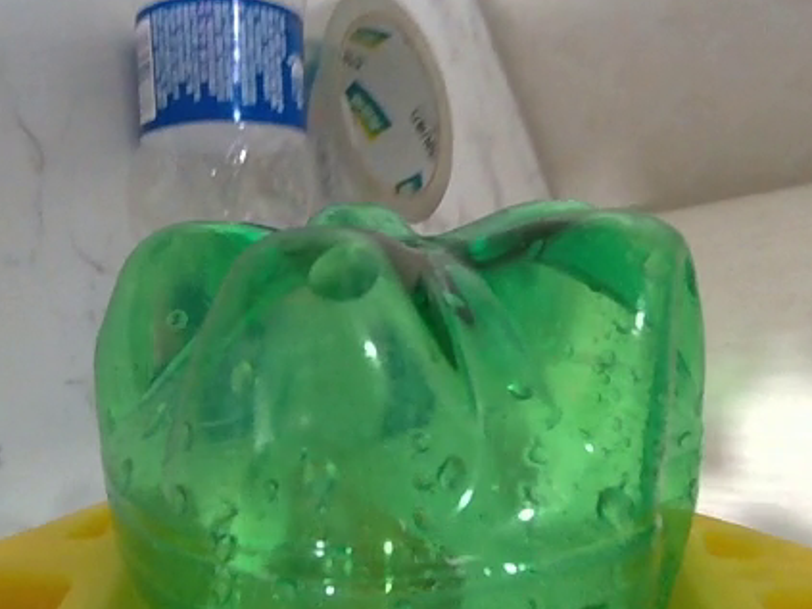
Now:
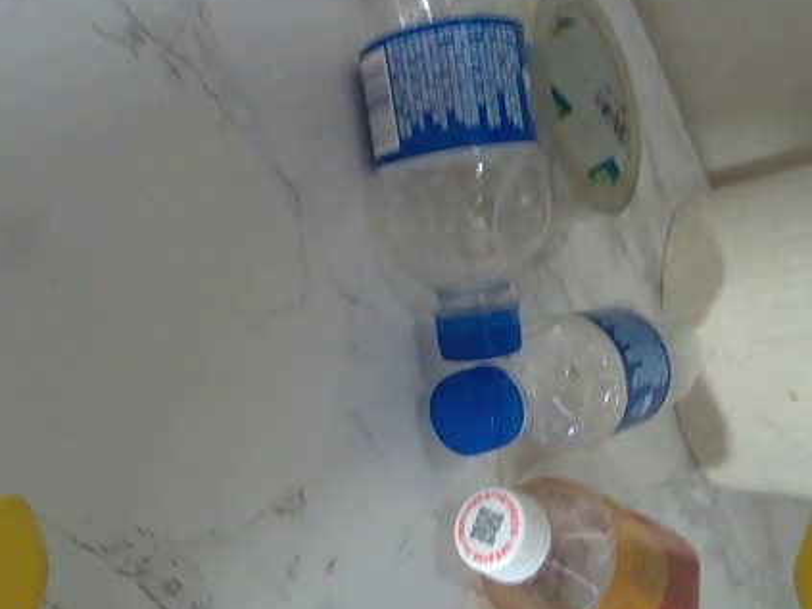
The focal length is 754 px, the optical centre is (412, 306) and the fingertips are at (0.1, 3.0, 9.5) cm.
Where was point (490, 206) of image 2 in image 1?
[237, 182]
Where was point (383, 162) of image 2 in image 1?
[144, 131]
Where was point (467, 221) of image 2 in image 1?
[211, 194]
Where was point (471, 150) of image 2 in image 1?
[220, 124]
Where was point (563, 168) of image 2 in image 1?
[349, 169]
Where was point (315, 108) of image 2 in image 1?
[81, 72]
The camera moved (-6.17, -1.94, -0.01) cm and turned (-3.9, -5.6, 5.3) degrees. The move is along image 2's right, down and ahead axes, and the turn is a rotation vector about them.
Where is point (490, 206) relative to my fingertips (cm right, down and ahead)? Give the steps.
Same point in image 1: (237, 182)
Lens distortion: small
Corrected for the turn = (237, 182) rotated by (3.9, 5.6, -5.3) degrees = (298, 145)
Parallax in x = 298 - 490 = -192 px
Pixels from centre = 298 - 412 = -114 px
Depth = (focal length · move right - pixels from centre · move ahead) / parallax = (754 · (-6.17) - (-114) · (-0.01)) / (-192) = (-4652.18 - 1.14) / (-192) = -4653.32 / (-192) = 24.2 cm
Right of the camera = (x - centre x) · depth / focal length = (490 - 412) · 24.2 / 754 = 2.5 cm
Down from the camera = (y - centre y) · depth / focal length = (206 - 306) · 24.2 / 754 = -3.2 cm
Offset = (right, down, depth) - fingertips = (2.5, -3.2, 24.2) - (0.1, 3.0, 9.5) = (2.4, -6.2, 14.7) cm
If I closed now, would that point be between the fingertips? no
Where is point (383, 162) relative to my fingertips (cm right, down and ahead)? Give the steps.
Same point in image 1: (144, 131)
Lens distortion: small
Corrected for the turn = (144, 131) rotated by (3.9, 5.6, -5.3) degrees = (204, 104)
Parallax in x = 204 - 383 = -179 px
Pixels from centre = 204 - 412 = -208 px
Depth = (focal length · move right - pixels from centre · move ahead) / parallax = (754 · (-6.17) - (-208) · (-0.01)) / (-179) = (-4652.18 - 2.08) / (-179) = -4654.26 / (-179) = 26.0 cm
Right of the camera = (x - centre x) · depth / focal length = (383 - 412) · 26.0 / 754 = -1.0 cm
Down from the camera = (y - centre y) · depth / focal length = (162 - 306) · 26.0 / 754 = -5.0 cm
Offset = (right, down, depth) - fingertips = (-1.0, -5.0, 26.0) - (0.1, 3.0, 9.5) = (-1.1, -8.0, 16.5) cm
If I closed now, would that point be between the fingertips? no
